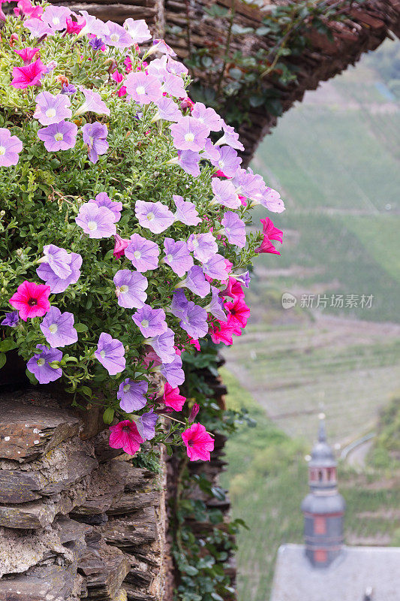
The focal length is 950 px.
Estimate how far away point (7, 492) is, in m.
1.480
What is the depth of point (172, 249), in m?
1.547
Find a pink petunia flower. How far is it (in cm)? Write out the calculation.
Position in the image: (31, 300)
Endpoints: (13, 306), (49, 292)
Span in the image = √((49 − 13)² + (306 − 292)²) = 39 px
True span ≈ 5.8 cm
Distance from the camera = focal length × true span ÷ span in the image = 950 × 5.8 ÷ 39 = 141.3 cm
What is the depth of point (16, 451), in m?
1.494
